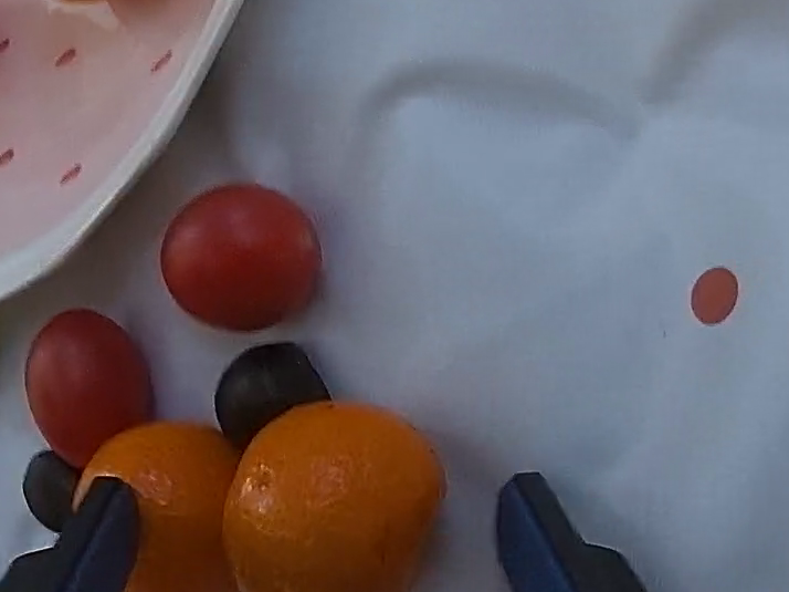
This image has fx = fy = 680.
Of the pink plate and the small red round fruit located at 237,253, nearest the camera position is the small red round fruit.
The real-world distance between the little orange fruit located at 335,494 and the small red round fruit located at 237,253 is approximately 50 mm.
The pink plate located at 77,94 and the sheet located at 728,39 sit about 167 mm from each other.
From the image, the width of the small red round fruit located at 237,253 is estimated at 33 mm.
